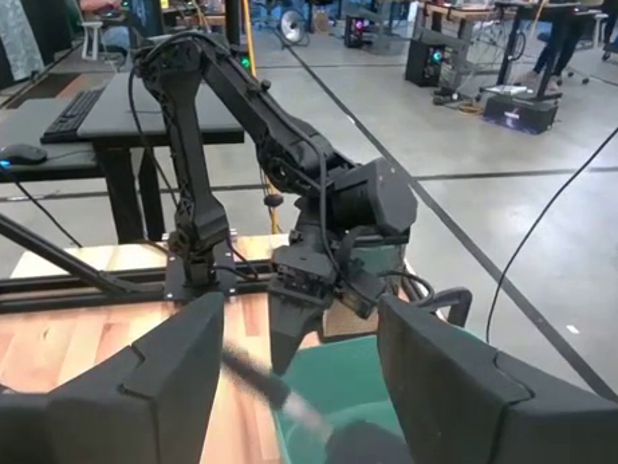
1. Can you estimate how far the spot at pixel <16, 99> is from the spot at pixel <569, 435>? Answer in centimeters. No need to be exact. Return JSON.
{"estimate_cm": 524}
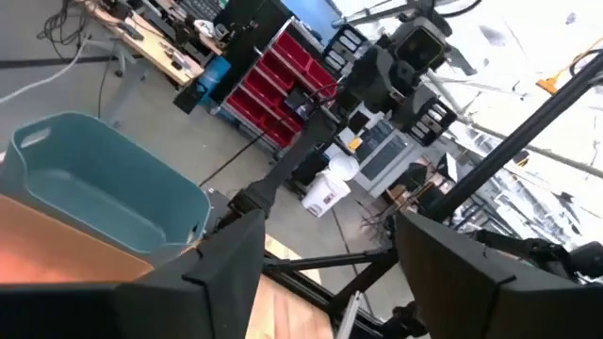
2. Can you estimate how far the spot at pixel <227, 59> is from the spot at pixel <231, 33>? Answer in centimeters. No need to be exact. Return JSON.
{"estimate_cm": 43}
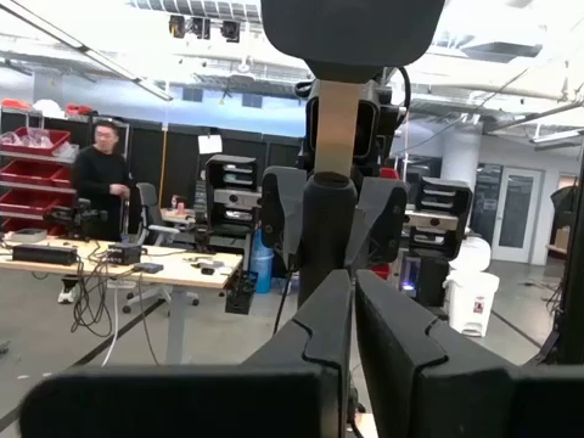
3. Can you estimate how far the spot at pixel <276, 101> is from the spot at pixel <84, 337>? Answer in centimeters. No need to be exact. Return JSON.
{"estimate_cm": 371}
